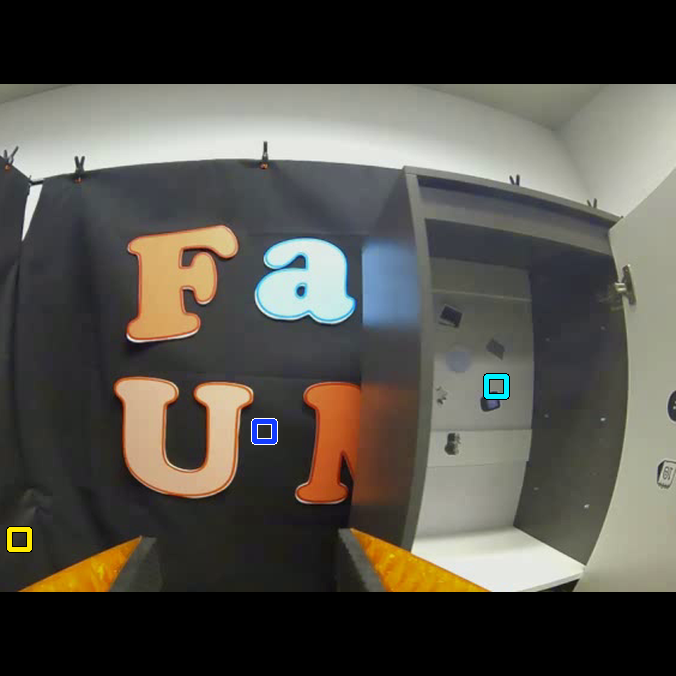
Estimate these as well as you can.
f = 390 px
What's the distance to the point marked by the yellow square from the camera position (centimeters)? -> Around 56.6 cm.
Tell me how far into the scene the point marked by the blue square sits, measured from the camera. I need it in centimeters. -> Around 82.2 cm.
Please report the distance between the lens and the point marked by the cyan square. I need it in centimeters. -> Around 75.4 cm.
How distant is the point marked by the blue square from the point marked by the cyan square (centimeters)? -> Around 52.1 cm.
